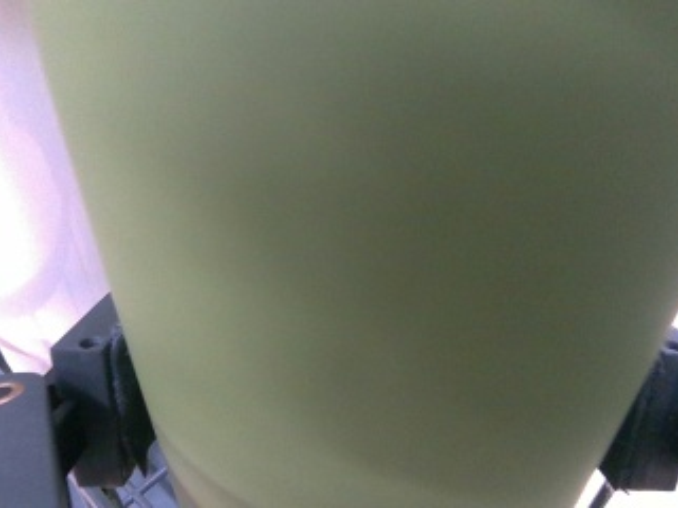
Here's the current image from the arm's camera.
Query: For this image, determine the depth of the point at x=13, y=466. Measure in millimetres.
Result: 49 millimetres.
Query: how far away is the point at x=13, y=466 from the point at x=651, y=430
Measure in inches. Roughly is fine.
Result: 3 inches.
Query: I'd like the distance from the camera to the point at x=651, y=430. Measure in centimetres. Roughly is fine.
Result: 7 centimetres.
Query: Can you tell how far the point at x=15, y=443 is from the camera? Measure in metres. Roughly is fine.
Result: 0.05 metres.
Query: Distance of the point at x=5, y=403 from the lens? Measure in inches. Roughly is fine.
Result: 2 inches.
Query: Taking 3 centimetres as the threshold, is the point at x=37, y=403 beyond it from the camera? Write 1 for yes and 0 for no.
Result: 1
